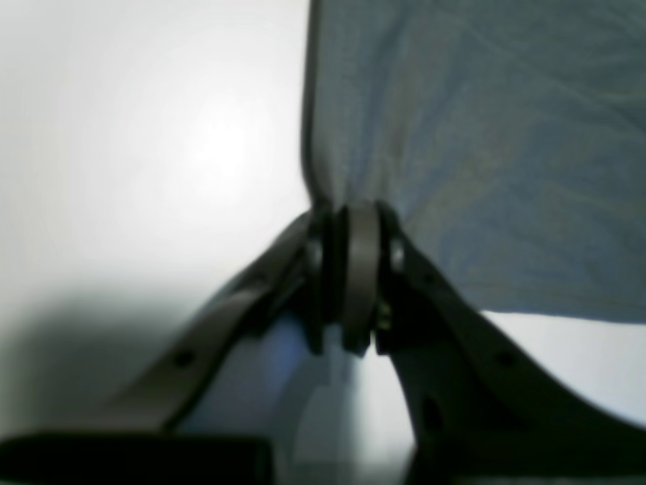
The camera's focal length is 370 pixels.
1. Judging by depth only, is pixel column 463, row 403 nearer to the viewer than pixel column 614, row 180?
Yes
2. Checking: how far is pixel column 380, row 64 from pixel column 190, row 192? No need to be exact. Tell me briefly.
roughly 8 cm
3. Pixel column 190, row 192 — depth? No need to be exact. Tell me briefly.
The camera is 13 cm from pixel column 190, row 192.
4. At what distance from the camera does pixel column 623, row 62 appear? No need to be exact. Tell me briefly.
Depth: 17 cm.
